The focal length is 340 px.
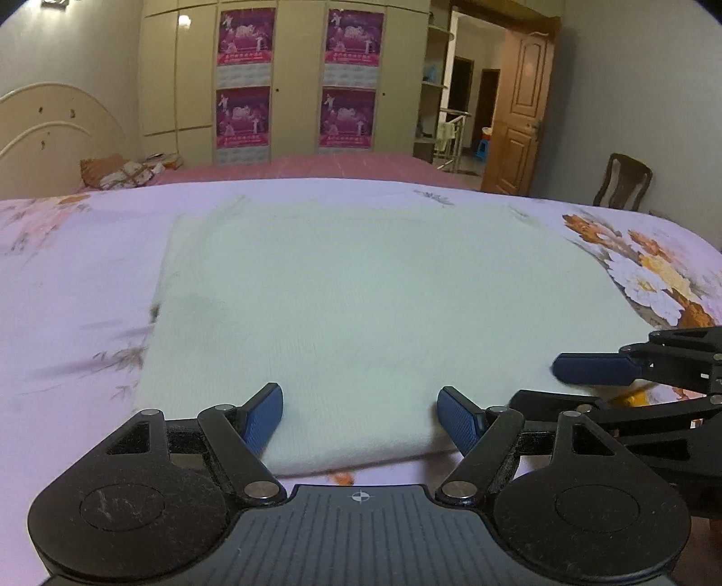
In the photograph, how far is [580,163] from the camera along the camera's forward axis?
7.030 ft

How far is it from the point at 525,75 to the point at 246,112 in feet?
8.038

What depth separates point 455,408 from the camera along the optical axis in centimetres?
12.1

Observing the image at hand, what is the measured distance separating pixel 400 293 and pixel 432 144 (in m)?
2.954

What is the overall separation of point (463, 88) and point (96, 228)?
241.04 inches

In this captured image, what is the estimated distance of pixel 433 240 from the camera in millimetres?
267

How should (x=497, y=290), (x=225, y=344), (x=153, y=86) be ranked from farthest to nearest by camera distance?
1. (x=153, y=86)
2. (x=497, y=290)
3. (x=225, y=344)

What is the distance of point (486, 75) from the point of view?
14.591ft

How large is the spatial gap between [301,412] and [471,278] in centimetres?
15.9

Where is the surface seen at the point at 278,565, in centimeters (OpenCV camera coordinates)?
(-1.5, 4.5, 4.7)

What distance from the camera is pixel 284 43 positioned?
167.6cm

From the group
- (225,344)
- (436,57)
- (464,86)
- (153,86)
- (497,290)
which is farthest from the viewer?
(464,86)

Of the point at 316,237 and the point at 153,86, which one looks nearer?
the point at 316,237

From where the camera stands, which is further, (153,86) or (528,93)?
(528,93)

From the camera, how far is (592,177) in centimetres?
206.9

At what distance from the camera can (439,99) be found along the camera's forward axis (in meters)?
2.462

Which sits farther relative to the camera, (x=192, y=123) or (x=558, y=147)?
(x=558, y=147)

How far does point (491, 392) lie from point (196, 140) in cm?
255.3

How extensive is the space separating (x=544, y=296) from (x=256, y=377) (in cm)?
21.2

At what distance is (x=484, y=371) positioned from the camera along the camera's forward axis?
0.562 feet

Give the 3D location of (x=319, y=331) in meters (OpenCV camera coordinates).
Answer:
(-0.023, 0.009, 0.182)

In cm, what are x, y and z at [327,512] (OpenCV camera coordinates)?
(-0.7, 3.9, 5.9)

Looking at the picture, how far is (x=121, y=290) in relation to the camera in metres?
0.233
